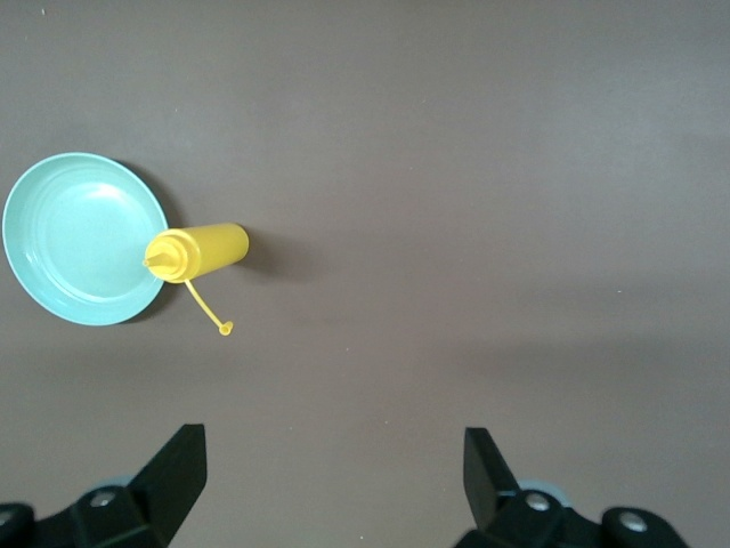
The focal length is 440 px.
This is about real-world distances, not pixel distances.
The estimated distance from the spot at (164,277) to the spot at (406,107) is 0.304 metres.
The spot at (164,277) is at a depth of 0.378 metres.
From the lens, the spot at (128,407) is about 0.569 metres away.
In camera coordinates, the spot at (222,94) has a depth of 0.490 metres.
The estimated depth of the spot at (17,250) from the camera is 0.517 metres.
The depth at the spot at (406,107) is 0.482 metres.
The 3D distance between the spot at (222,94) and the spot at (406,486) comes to 0.526 metres.
